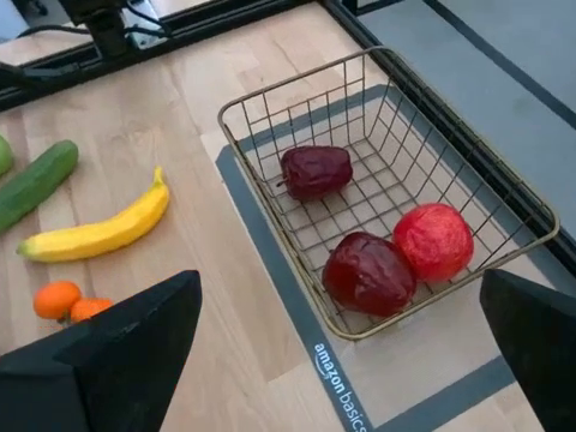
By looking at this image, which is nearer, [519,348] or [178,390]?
[519,348]

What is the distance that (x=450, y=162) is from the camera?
1.652ft

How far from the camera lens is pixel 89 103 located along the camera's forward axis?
0.624m

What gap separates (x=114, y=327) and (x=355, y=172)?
0.462 m

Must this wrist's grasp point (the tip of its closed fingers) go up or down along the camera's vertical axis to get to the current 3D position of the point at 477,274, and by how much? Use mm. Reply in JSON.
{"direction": "down", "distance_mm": 30}

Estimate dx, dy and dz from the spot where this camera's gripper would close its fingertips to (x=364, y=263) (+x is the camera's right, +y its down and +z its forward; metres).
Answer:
(0.057, 0.026, 0.256)

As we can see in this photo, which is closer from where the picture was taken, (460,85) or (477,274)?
(477,274)

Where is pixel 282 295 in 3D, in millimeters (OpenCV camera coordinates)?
(-6, 89, 433)

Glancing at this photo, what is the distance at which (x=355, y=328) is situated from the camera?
1.332 ft

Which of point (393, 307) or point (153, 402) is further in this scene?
point (393, 307)

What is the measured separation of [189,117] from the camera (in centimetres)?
58.9

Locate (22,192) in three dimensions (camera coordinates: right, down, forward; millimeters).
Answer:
(-338, -30, 504)

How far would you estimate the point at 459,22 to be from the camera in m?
1.982

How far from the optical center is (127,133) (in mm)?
583

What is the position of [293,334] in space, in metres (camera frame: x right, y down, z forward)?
(0.006, 0.125, 0.410)

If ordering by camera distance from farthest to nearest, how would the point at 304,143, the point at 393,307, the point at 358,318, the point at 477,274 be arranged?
the point at 304,143 → the point at 358,318 → the point at 393,307 → the point at 477,274

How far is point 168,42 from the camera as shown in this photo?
662 millimetres

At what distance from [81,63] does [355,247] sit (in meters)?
0.583

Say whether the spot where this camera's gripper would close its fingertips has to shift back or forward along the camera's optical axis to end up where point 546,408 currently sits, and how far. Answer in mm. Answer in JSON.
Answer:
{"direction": "back", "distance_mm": 29}

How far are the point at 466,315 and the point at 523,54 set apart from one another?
75.55 inches

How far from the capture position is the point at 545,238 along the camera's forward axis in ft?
1.053

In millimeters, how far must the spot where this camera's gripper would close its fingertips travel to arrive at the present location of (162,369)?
50

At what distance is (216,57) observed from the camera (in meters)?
0.656

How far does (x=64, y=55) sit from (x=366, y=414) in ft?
2.313

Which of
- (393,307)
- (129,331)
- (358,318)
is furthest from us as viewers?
(358,318)

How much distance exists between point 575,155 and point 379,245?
5.148ft

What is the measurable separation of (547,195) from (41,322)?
5.284 feet
